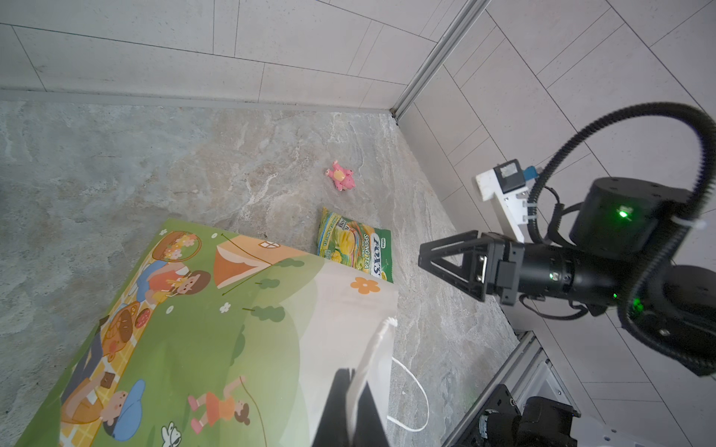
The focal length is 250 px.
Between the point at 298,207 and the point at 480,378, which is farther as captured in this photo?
the point at 480,378

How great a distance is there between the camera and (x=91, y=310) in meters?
0.29

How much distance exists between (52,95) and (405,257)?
24.98 inches

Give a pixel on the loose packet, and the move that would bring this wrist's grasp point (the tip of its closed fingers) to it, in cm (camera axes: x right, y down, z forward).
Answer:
[357,248], offset (1.4, -1.9, 39.3)

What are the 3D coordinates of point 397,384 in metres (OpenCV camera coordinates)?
(0.082, 0.244, 0.426)

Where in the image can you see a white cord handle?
(377, 339)

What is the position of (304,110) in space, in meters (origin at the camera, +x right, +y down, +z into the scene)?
(-0.107, -0.269, 0.595)

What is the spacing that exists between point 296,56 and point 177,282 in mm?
470

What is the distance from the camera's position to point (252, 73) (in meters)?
0.50

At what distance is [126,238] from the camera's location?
33.4 cm

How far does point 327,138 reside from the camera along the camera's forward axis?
0.59 metres

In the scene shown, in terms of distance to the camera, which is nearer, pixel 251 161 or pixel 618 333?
pixel 251 161

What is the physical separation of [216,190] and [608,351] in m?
0.87

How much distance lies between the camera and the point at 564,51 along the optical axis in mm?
508

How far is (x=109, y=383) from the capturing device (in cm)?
21.0

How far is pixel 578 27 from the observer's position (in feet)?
1.60

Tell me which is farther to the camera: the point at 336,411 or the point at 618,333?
the point at 618,333

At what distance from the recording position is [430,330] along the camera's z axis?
0.51m

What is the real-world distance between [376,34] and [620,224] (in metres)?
0.55
